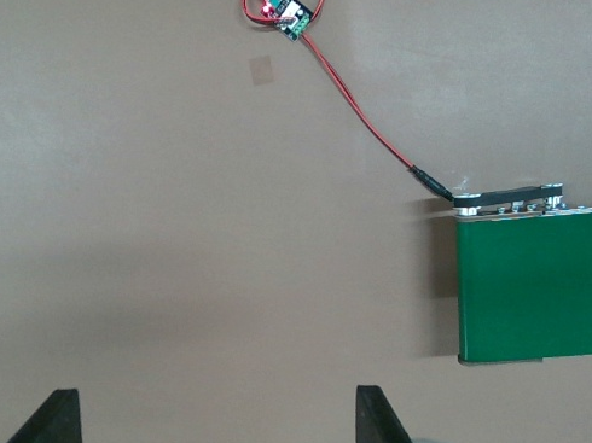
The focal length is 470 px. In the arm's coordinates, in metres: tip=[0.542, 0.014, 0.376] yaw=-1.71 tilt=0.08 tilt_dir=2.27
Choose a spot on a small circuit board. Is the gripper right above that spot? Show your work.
Small circuit board: at (283, 7)
Spot straight below the gripper: (259, 226)
Gap right in the picture ≈ 0.028 m
Gap up in the picture ≈ 0.239 m
Picture right, in the arm's axes = (cos(yaw), sin(yaw)) = (cos(-1.71), sin(-1.71)) = (-0.139, -0.990)
Picture up, in the arm's axes = (-sin(yaw), cos(yaw)) = (0.990, -0.139)
Move = gap right · picture right + gap up · picture up = 0.028 · (-0.139, -0.990) + 0.239 · (0.990, -0.139) = (0.233, -0.061) m
Goal = tip + move = (0.542, 0.014) + (0.233, -0.061) = (0.775, -0.047) m
Distance to move = √(0.233² + (-0.061)²) = 0.241 m
Lined up (within 0.02 m)? 0.241 ≥ 0.02, so no
